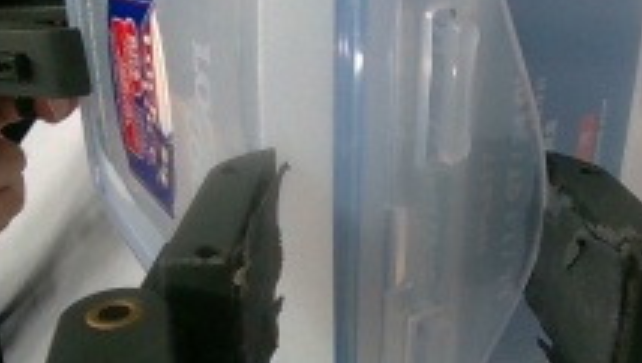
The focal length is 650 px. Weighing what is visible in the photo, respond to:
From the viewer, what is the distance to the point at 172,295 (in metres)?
0.073

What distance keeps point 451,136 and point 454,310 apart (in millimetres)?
26

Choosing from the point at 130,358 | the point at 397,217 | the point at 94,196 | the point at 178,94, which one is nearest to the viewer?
the point at 130,358

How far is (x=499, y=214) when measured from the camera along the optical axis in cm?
9.0

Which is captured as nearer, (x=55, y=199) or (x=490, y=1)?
(x=490, y=1)

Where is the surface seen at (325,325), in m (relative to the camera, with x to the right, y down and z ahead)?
(0.001, 0.021, 0.096)

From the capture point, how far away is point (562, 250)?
0.289 ft

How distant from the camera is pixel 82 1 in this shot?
0.746 ft

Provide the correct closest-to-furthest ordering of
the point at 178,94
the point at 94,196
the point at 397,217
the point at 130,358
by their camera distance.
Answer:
the point at 130,358 < the point at 397,217 < the point at 178,94 < the point at 94,196

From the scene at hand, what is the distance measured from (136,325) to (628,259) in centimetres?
5.4

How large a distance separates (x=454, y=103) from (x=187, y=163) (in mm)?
106

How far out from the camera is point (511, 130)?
87mm

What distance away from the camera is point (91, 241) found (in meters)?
0.368

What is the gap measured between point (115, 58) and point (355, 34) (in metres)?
0.153

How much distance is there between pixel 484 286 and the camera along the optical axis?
0.306ft

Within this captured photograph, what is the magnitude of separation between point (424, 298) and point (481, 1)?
1.57 inches

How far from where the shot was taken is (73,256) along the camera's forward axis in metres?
0.375

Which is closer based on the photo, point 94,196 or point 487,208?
point 487,208

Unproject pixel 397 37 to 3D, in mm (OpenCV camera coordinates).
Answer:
(9, -17, 77)

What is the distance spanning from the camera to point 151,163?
200 mm

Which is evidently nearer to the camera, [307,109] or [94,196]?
[307,109]

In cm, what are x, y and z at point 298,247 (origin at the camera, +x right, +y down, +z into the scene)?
(-0.3, 1.0, 10.0)

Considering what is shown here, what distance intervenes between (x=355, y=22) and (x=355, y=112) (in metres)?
0.011
